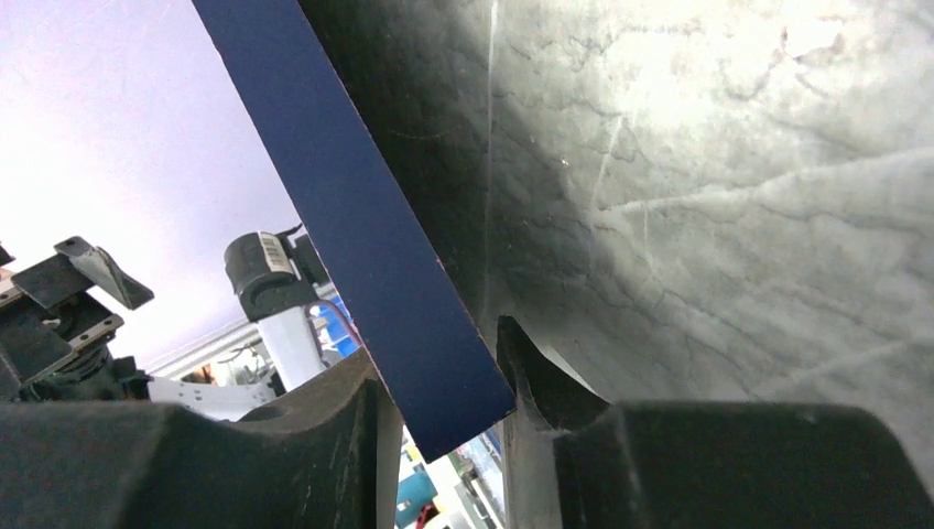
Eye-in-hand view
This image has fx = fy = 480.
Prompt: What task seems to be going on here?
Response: Gripping or handling a long bar

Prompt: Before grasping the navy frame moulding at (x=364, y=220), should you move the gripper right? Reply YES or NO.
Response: NO

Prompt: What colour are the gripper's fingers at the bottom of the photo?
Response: The gripper's fingers are black.

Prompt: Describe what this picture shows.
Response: A black gripper is around the end of a long, flat, dark blue bar above a grey marbled surface, with a robot arm and a cluttered area in the background.

